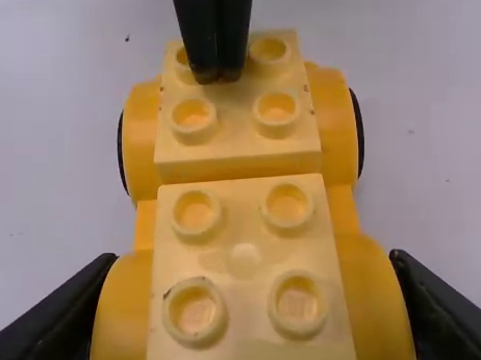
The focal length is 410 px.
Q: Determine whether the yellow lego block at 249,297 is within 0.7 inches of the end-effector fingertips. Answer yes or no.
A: no
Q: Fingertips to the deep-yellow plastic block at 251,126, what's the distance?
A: 4 centimeters
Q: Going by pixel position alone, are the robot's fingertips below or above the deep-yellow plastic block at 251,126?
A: below
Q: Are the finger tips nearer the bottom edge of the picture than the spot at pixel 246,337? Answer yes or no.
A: no
